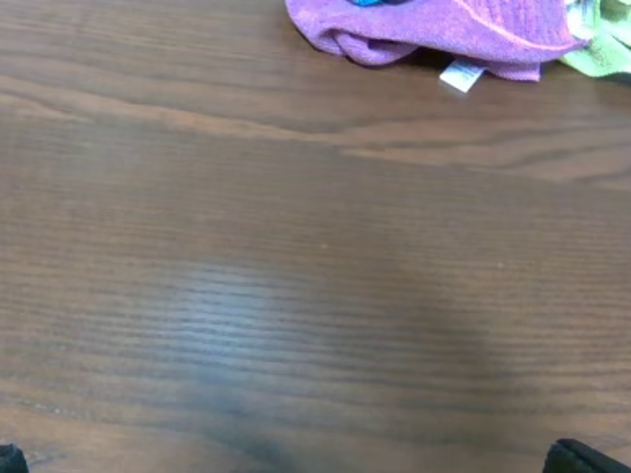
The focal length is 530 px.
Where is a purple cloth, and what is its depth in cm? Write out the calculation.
Position in the image: (511, 33)
Opposite edges: (308, 39), (576, 39)
Span in the image = 576 − 308 = 268 px
True span ≈ 17.8 cm
Depth = focal length × true span / span in the image = 530 × 17.8 / 268 = 35.2 cm
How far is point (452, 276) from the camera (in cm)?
25.9
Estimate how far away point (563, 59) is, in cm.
38.2
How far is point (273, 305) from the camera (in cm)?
23.7
